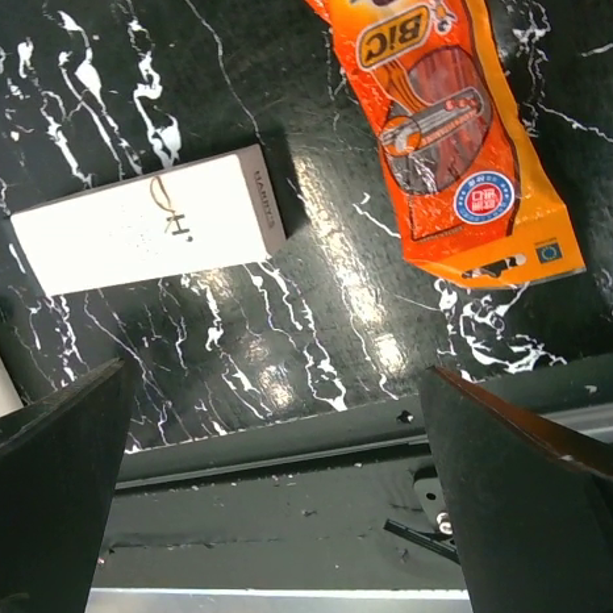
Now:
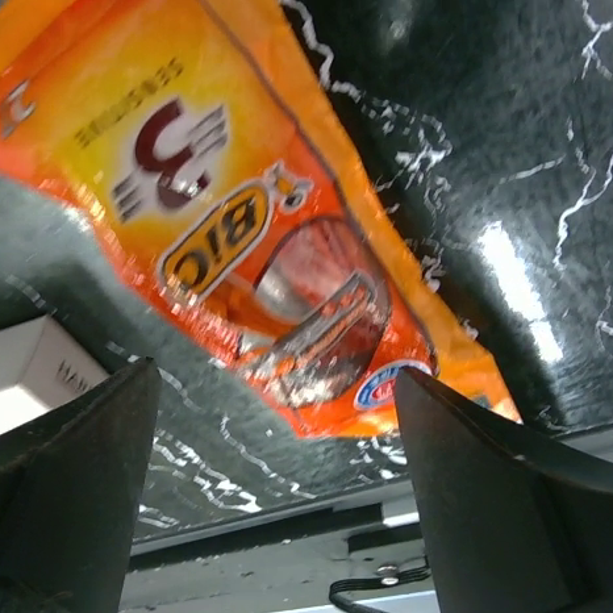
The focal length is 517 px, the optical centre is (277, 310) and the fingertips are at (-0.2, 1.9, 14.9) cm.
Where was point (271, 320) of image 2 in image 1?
[412, 97]
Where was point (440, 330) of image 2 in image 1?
[525, 156]
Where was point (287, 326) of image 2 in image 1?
[421, 105]
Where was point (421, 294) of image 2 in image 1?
[514, 124]
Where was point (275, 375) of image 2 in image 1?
[405, 148]
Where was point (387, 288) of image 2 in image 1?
[491, 108]
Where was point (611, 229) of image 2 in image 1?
out of view
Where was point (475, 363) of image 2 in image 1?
[551, 204]
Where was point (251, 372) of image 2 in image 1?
[392, 138]
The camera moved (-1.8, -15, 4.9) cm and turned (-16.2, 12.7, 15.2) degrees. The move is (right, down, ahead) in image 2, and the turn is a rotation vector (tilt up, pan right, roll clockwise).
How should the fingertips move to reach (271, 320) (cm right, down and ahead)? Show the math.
Match in image 1: (412, 97)
Lens distortion: small
With the camera's turn undone = (412, 97) rotated by (16.2, -12.7, -15.2) degrees = (218, -112)
Shift in y = -112 - 320 = -432 px
Pixels from centre = -112 - 310 = -422 px
Depth = (focal length * move down - pixels from centre * move ahead) / shift = (517 * (-15) - (-422) * 4.9) / (-432) = (-7755 - (-2067.8)) / (-432) = -5687.2 / (-432) = 13.2 cm
Right of the camera = (x - centre x) * depth / focal length = (271 - 277) * 13.2 / 517 = -0.2 cm
Down from the camera = (y - centre y) * depth / focal length = (320 - 310) * 13.2 / 517 = 0.3 cm
From the fingertips = (right, down, depth) - fingertips = (-0.2, 0.3, 13.2) - (-0.2, 1.9, 14.9) = (0.0, -1.6, -1.7) cm
Between the fingers? no
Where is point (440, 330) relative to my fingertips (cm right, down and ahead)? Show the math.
Match in image 1: (525, 156)
Lens distortion: small
With the camera's turn undone = (525, 156) rotated by (16.2, -12.7, -15.2) degrees = (351, -55)
Shift in y = -55 - 330 = -385 px
Pixels from centre = -55 - 310 = -365 px
Depth = (focal length * move down - pixels from centre * move ahead) / shift = (517 * (-15) - (-365) * 4.9) / (-385) = (-7755 - (-1788.5)) / (-385) = -5966.5 / (-385) = 15.5 cm
Right of the camera = (x - centre x) * depth / focal length = (440 - 277) * 15.5 / 517 = 4.9 cm
Down from the camera = (y - centre y) * depth / focal length = (330 - 310) * 15.5 / 517 = 0.6 cm
From the fingertips = (right, down, depth) - fingertips = (4.9, 0.6, 15.5) - (-0.2, 1.9, 14.9) = (5.1, -1.3, 0.6) cm
Between the fingers? no
